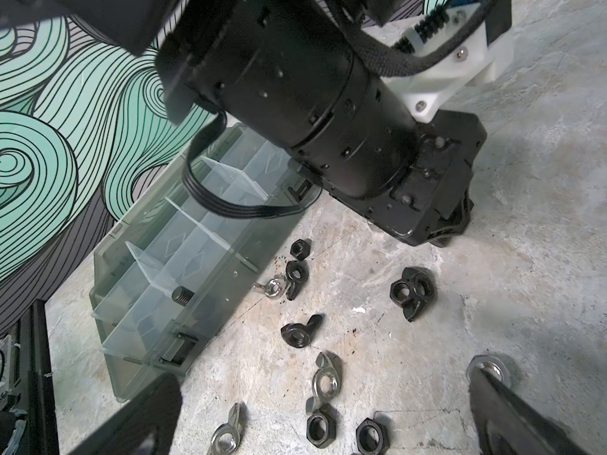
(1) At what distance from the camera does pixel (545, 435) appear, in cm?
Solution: approximately 6.2 centimetres
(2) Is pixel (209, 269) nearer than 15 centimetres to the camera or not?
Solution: no
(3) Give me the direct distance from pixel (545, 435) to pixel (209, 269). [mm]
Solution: approximately 327 millimetres
